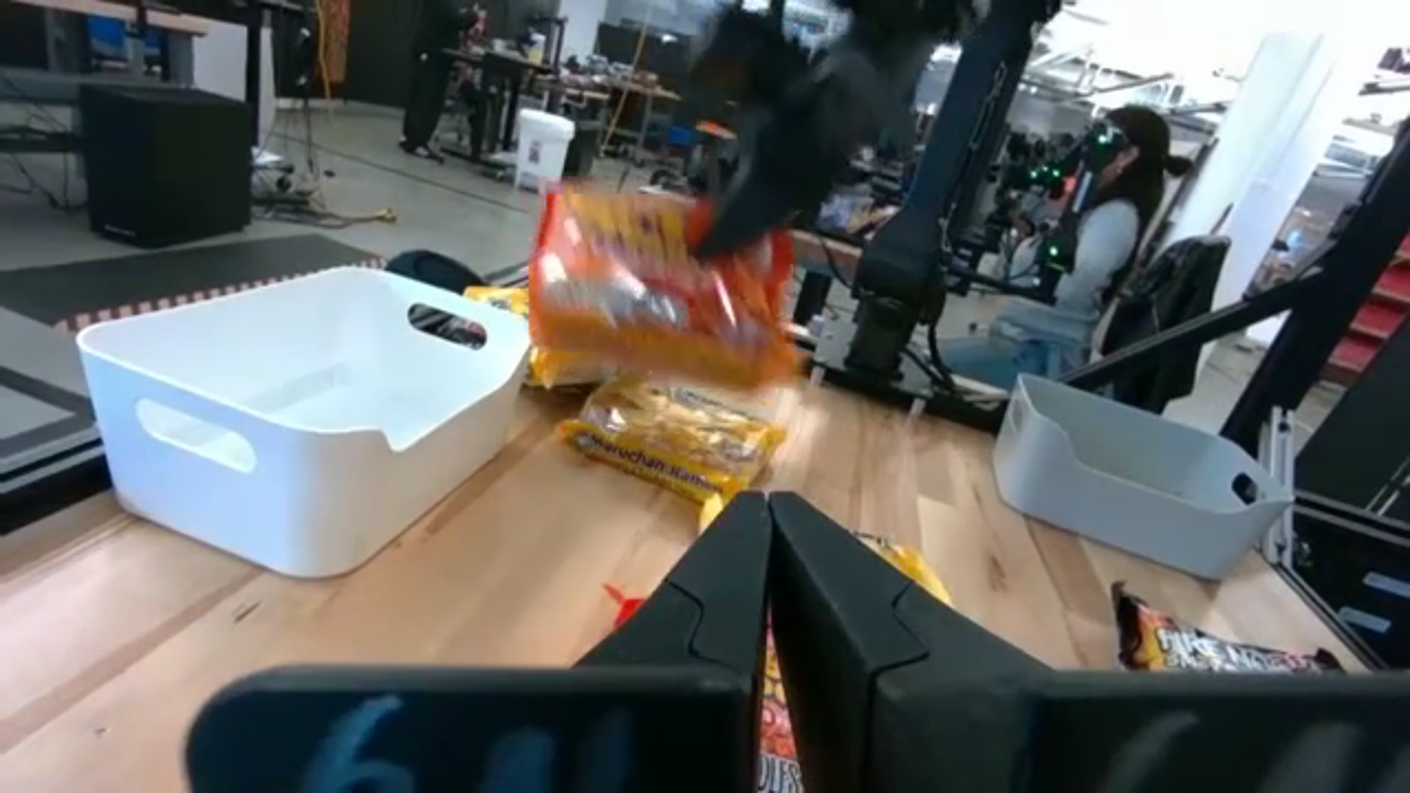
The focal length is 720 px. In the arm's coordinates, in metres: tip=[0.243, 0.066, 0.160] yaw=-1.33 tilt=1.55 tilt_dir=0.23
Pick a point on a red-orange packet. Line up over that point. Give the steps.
Red-orange packet: pixel (664, 311)
Spot straight below the gripper: below the image
Gap right in the image ≈ -0.026 m
Gap up in the image ≈ 0.261 m
Image right, in the arm's axes = (cos(yaw), sin(yaw)) = (cos(-1.33), sin(-1.33)) = (0.238, -0.971)
Image up, in the arm's axes = (-sin(yaw), cos(yaw)) = (0.971, 0.238)
Move = gap right × image right + gap up × image up = -0.026 × (0.238, -0.971) + 0.261 × (0.971, 0.238) = (0.247, 0.087) m
Target = tip + move = (0.243, 0.066) + (0.247, 0.087) = (0.490, 0.153) m
Distance to move = √(0.247² + 0.087²) = 0.262 m
Lined up before the move (within 0.02 m)? 0.262 ≥ 0.02, so no
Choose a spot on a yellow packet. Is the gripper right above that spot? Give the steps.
Yellow packet: pixel (657, 430)
Spot straight below the gripper: below the image
Gap right in the image ≈ -0.012 m
Gap up in the image ≈ 0.364 m
Image right, in the arm's axes = (cos(yaw), sin(yaw)) = (cos(-1.33), sin(-1.33)) = (0.238, -0.971)
Image up, in the arm's axes = (-sin(yaw), cos(yaw)) = (0.971, 0.238)
Move = gap right × image right + gap up × image up = -0.012 × (0.238, -0.971) + 0.364 × (0.971, 0.238) = (0.351, 0.098) m
Target = tip + move = (0.243, 0.066) + (0.351, 0.098) = (0.594, 0.164) m
Distance to move = √(0.351² + 0.098²) = 0.364 m
Lined up (within 0.02 m)? 0.364 ≥ 0.02, so no
